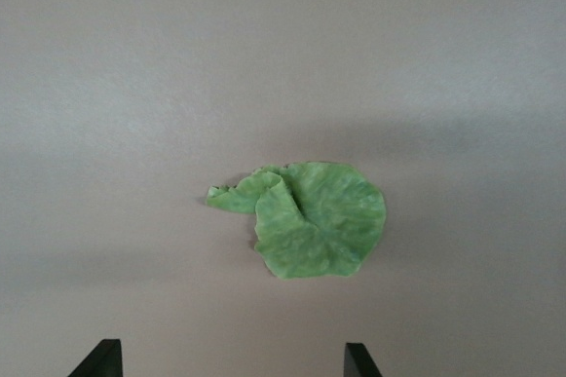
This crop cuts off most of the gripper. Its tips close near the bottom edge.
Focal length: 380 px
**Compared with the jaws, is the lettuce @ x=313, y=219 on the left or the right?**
Right.

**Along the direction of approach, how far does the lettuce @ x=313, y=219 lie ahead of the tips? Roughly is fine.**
16 cm.

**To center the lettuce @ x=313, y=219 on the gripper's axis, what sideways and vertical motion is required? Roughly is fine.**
Right by 6 cm, then up by 5 cm.

